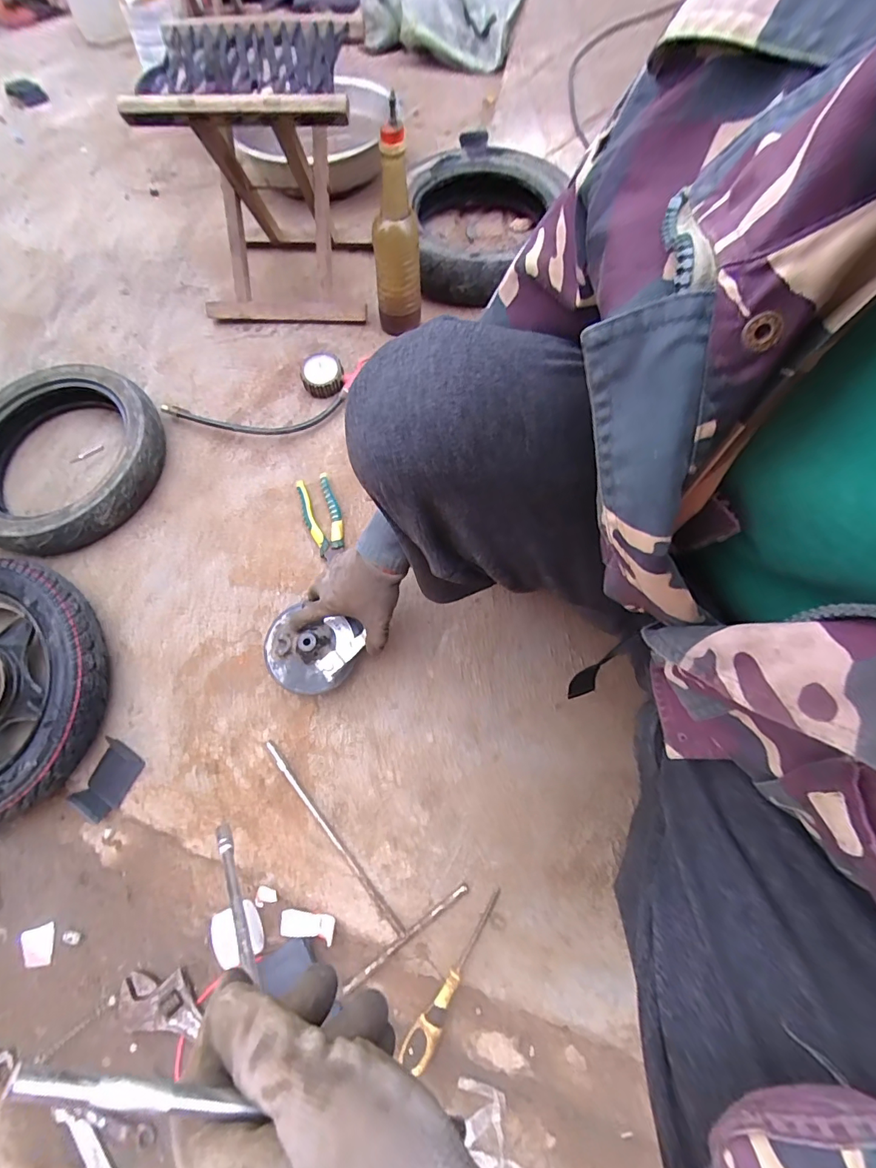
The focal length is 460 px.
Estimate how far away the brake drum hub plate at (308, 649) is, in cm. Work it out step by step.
Opposite edges: (263, 647), (364, 647)
Real size ≈ 13.5 cm
Apparent size = 364 - 263 = 101 px
Depth = focal length × real size / apparent size = 460 × 13.5 / 101 = 61.5 cm
